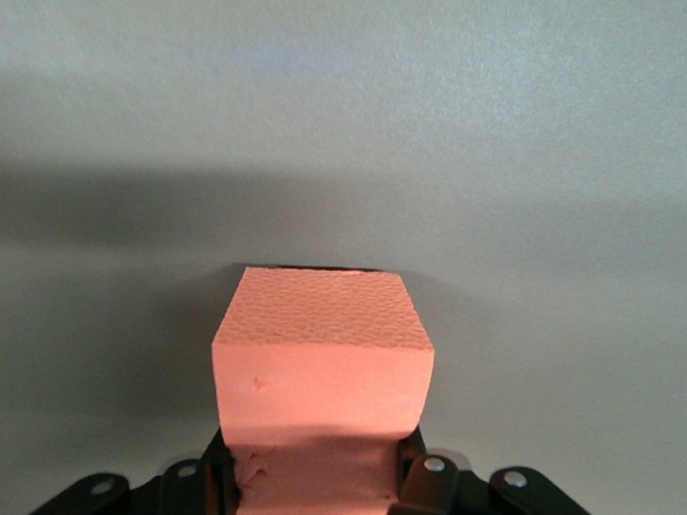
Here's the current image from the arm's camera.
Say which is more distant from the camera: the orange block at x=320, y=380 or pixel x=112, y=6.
pixel x=112, y=6
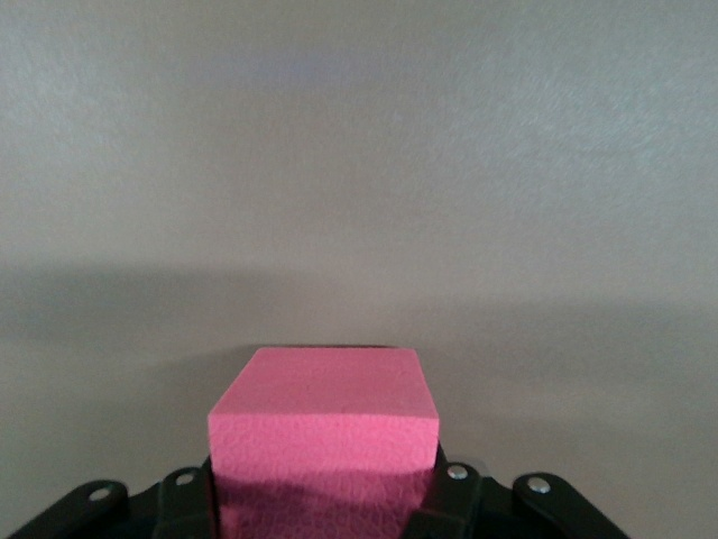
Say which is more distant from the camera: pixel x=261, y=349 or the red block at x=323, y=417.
pixel x=261, y=349
